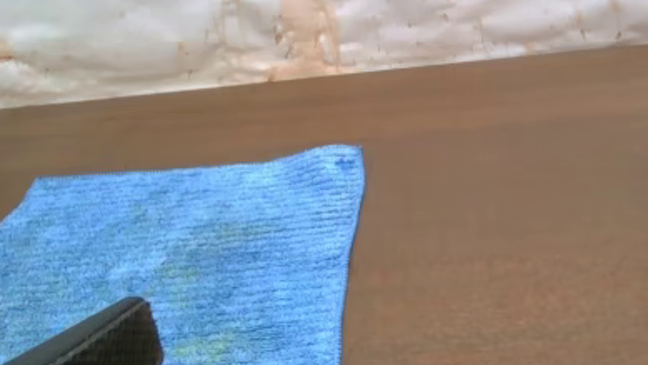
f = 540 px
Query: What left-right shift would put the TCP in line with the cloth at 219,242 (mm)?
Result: left: 145 millimetres
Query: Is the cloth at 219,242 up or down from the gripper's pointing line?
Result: down
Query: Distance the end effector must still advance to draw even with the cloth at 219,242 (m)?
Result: about 0.223 metres
